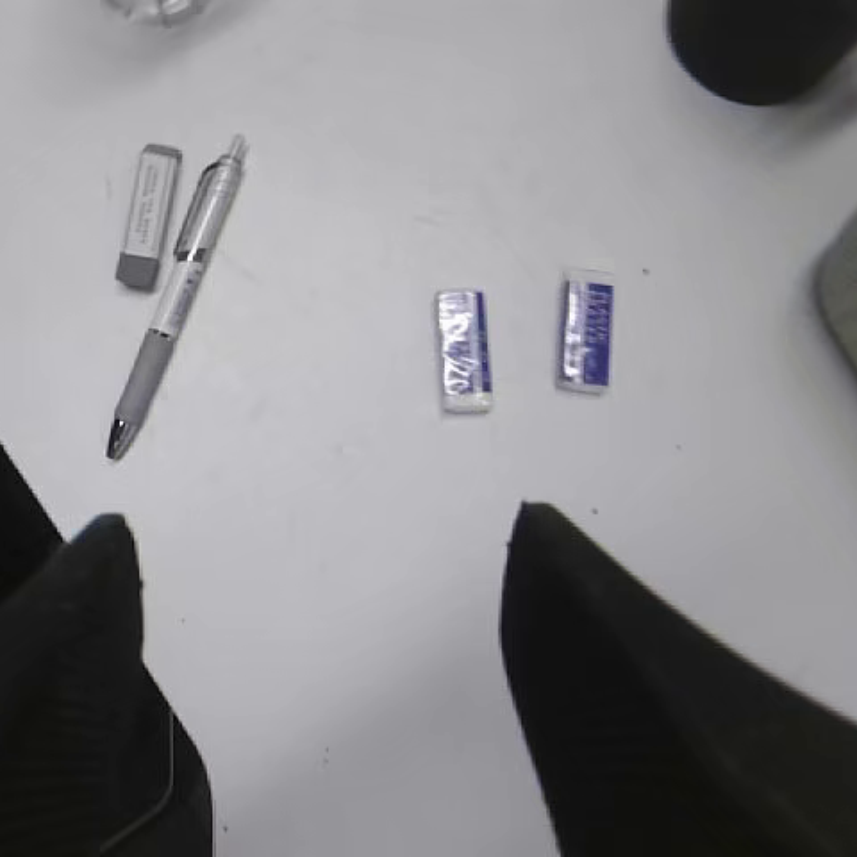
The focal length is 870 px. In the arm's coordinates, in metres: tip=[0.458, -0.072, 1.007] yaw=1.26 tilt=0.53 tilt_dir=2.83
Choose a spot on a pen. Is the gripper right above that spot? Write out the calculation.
Pen: at (218, 183)
Where the gripper would land: (312, 520)
Gap right in the image: about -0.039 m
Gap up in the image: about 0.140 m
Image right, in the arm's axes = (cos(yaw), sin(yaw)) = (cos(1.26), sin(1.26)) = (0.306, 0.952)
Image up, in the arm's axes = (-sin(yaw), cos(yaw)) = (-0.952, 0.306)
Move = gap right * image right + gap up * image up = -0.039 * (0.306, 0.952) + 0.140 * (-0.952, 0.306) = (-0.145, 0.006) m
New position = tip + move = (0.458, -0.072) + (-0.145, 0.006) = (0.313, -0.066) m
Length of the move = sqrt((-0.145)^2 + 0.006^2) = 0.145 m
Lined up (within 0.02 m)? 0.145 >= 0.02, so no
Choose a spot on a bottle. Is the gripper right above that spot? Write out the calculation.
Bottle: at (754, 52)
Where the gripper would land: (312, 520)
Gap right in the image: about 0.181 m
Gap up in the image: about 0.187 m
Image right, in the arm's axes = (cos(yaw), sin(yaw)) = (cos(1.26), sin(1.26)) = (0.306, 0.952)
Image up, in the arm's axes = (-sin(yaw), cos(yaw)) = (-0.952, 0.306)
Move = gap right * image right + gap up * image up = 0.181 * (0.306, 0.952) + 0.187 * (-0.952, 0.306) = (-0.123, 0.230) m
New position = tip + move = (0.458, -0.072) + (-0.123, 0.230) = (0.335, 0.158) m
Length of the move = sqrt((-0.123)^2 + 0.230^2) = 0.261 m
Lined up (within 0.02 m)? 0.261 >= 0.02, so no
